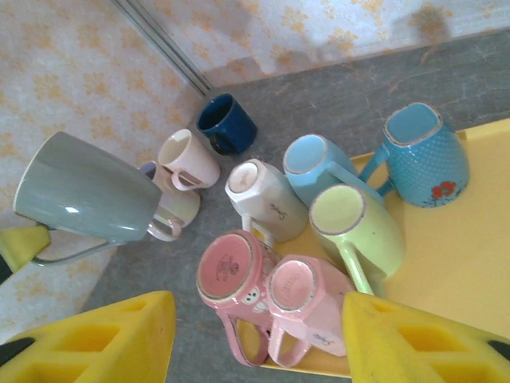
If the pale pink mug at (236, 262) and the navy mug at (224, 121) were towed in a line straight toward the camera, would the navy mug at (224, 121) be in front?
No.
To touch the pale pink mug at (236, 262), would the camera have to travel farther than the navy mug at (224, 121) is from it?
No.
